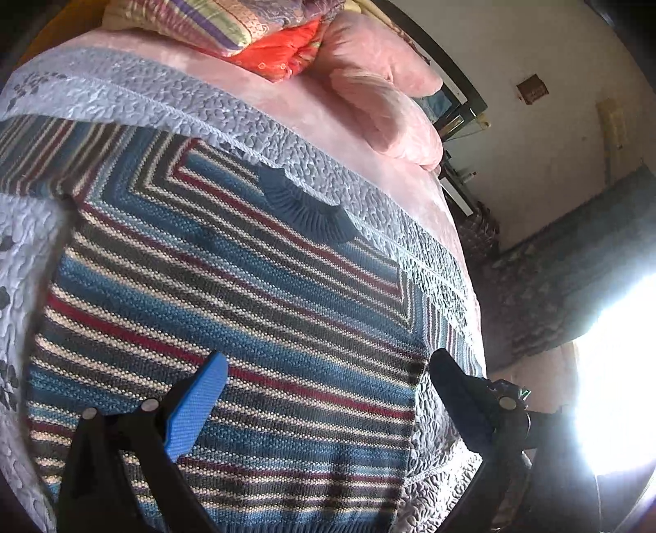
Prompt: Compare the striped sweater near x=230, y=295 with the grey quilted cover near x=172, y=103: which one is closer to the camera?
a: the grey quilted cover
b: the striped sweater
Response: b

Prompt: Compare pixel x=232, y=362 with the pink blanket near x=328, y=111: which one is closer to the camera?
a: pixel x=232, y=362
b: the pink blanket near x=328, y=111
Response: a

Prompt: Compare pixel x=524, y=277 with pixel x=119, y=244: which one is closer to the camera?
a: pixel x=524, y=277
b: pixel x=119, y=244
Response: b

Prompt: Compare pixel x=390, y=235 with pixel x=244, y=482: which one is closer to the camera?
a: pixel x=390, y=235
b: pixel x=244, y=482
Response: b

Prompt: Compare pixel x=326, y=168 with pixel x=295, y=353: which one is closer to the camera?
a: pixel x=326, y=168
b: pixel x=295, y=353
Response: b

